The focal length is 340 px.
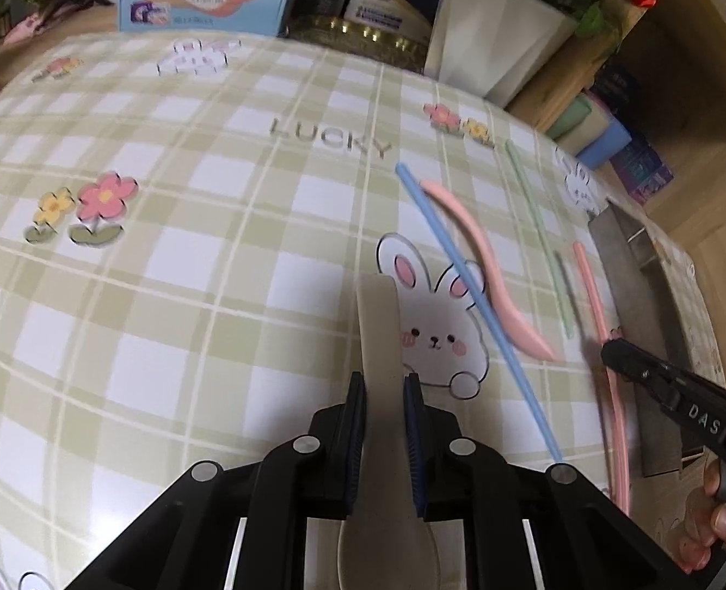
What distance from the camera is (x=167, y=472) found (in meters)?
0.106

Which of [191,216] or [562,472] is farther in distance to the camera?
[191,216]

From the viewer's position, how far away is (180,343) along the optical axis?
0.436ft

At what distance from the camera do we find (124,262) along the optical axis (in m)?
0.139

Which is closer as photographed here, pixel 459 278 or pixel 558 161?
pixel 459 278

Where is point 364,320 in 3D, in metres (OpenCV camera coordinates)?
(0.001, 0.010, 0.133)

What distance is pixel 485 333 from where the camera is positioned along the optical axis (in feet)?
0.617

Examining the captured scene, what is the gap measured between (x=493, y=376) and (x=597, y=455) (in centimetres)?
11.2

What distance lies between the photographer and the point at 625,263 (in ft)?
0.808

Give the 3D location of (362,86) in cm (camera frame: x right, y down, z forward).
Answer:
(-0.3, -20.2, 28.0)

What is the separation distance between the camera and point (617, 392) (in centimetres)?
19.3

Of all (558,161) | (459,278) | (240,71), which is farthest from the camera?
(558,161)

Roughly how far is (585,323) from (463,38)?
32.9 cm

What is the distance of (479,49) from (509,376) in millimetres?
347

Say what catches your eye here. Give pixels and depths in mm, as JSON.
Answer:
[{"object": "white plant pot", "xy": [494, 43], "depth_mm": 271}, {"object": "beige spoon", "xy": [379, 326], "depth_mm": 131}]

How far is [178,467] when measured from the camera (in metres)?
0.109

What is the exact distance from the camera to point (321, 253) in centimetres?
17.8

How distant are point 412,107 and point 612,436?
1.113 feet
